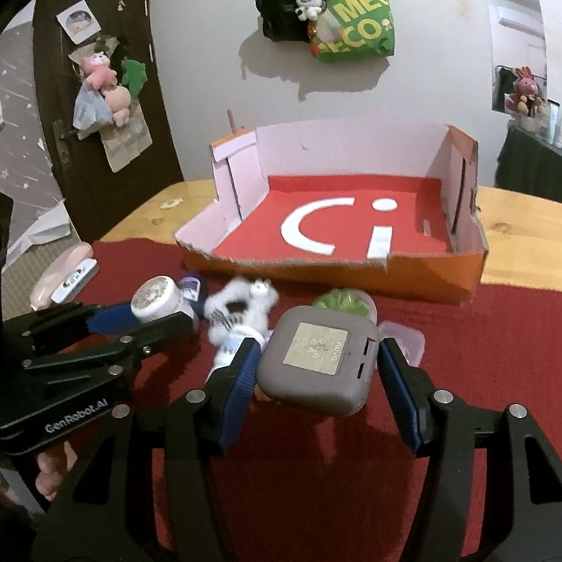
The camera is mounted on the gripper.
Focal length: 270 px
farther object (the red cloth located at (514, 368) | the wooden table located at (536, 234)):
the wooden table
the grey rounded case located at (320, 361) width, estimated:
2in
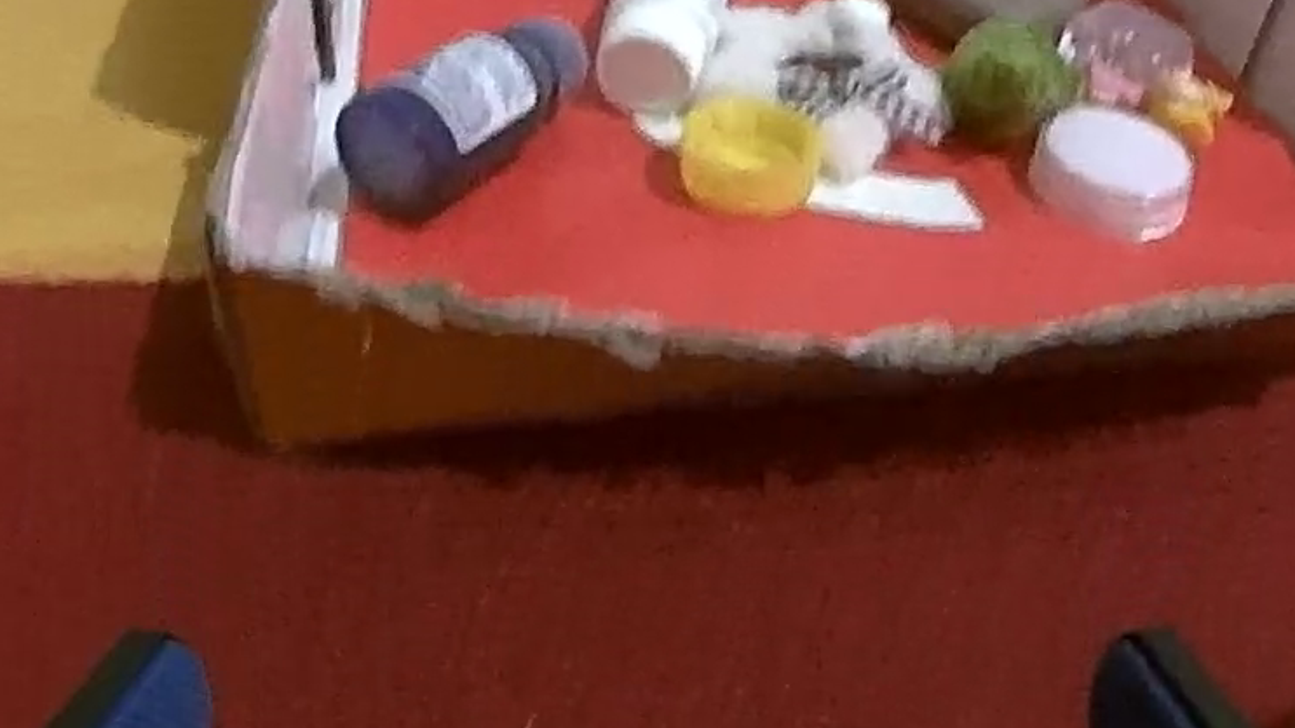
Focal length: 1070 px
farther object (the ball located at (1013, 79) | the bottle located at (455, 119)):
the ball
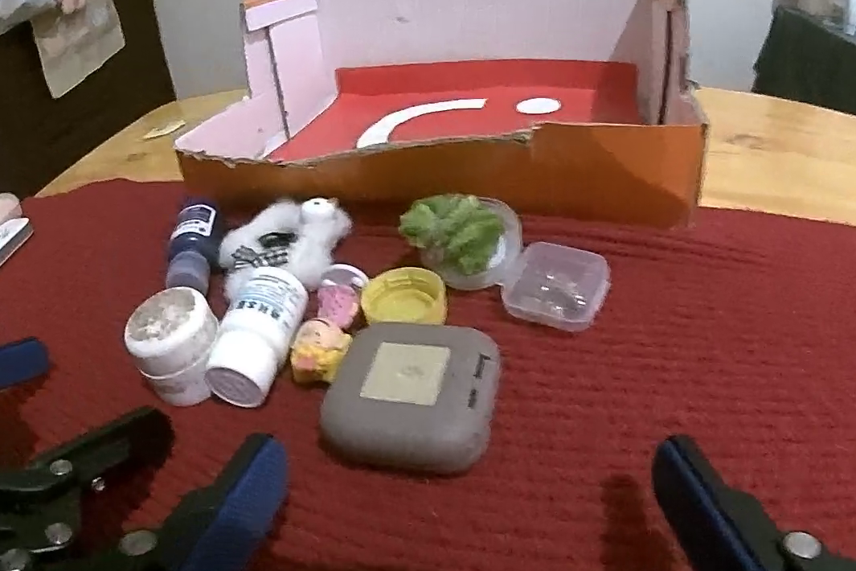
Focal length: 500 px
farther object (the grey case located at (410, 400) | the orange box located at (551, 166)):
the orange box
